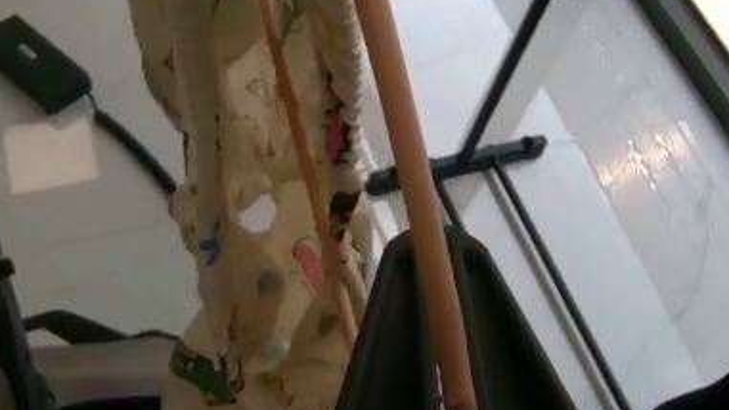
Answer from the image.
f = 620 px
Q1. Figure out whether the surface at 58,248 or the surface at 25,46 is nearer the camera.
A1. The surface at 58,248.

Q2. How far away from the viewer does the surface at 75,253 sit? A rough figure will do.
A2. Approximately 90 centimetres.

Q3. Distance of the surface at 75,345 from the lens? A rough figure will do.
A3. Approximately 72 centimetres.

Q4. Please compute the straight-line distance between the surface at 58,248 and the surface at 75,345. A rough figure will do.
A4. Approximately 24 centimetres.

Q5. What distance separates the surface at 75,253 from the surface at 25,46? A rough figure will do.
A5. Approximately 39 centimetres.

